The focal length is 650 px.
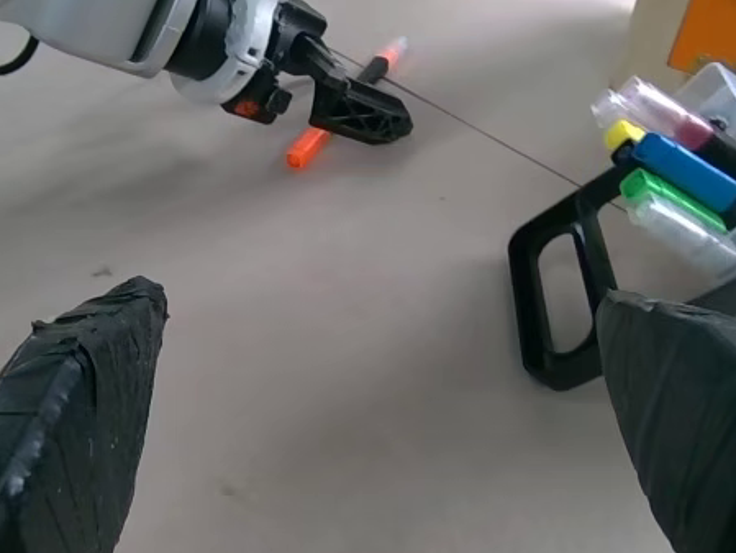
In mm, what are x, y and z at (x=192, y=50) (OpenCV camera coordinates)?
(-76, -99, 274)

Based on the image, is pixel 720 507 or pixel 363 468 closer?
pixel 720 507

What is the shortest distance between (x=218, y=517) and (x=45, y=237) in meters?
0.168

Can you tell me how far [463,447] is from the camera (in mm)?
228

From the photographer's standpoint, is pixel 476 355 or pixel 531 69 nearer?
pixel 476 355

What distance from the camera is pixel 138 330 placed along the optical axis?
9.0 centimetres

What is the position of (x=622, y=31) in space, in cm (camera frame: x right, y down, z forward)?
(17.3, -16.8, 45.3)

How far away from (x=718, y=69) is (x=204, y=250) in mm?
210

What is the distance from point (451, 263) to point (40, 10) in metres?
0.195

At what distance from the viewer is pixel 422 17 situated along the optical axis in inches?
18.37

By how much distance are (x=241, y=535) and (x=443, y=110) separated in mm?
263

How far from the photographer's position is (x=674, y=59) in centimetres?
36.3

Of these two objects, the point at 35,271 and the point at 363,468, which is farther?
the point at 35,271

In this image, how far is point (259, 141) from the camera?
34.9 cm

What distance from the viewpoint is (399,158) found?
34.4 centimetres

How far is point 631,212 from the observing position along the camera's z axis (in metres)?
0.192

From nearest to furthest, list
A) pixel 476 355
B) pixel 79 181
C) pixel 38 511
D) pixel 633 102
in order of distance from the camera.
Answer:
pixel 38 511 → pixel 633 102 → pixel 476 355 → pixel 79 181

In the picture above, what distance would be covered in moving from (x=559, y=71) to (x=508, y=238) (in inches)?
6.57

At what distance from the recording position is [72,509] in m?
0.065

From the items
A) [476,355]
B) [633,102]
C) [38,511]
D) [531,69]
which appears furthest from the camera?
[531,69]

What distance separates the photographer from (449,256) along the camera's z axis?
29.3 centimetres

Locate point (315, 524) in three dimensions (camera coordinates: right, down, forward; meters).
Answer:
(-0.017, 0.079, 0.207)

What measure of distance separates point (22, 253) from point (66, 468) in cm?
26.0
